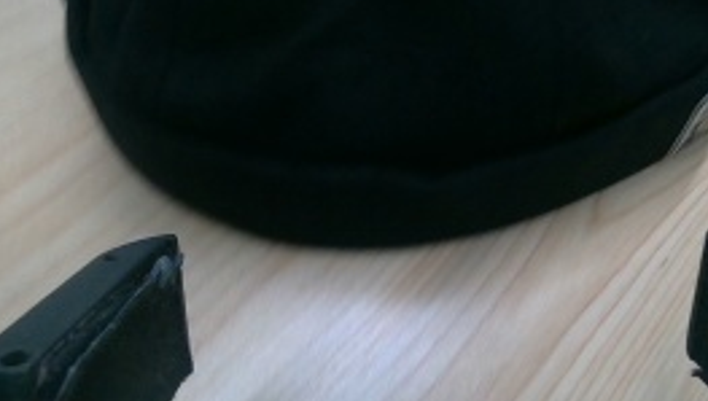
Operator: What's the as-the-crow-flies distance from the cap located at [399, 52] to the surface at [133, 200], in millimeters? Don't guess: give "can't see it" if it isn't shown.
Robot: Roughly 86 millimeters
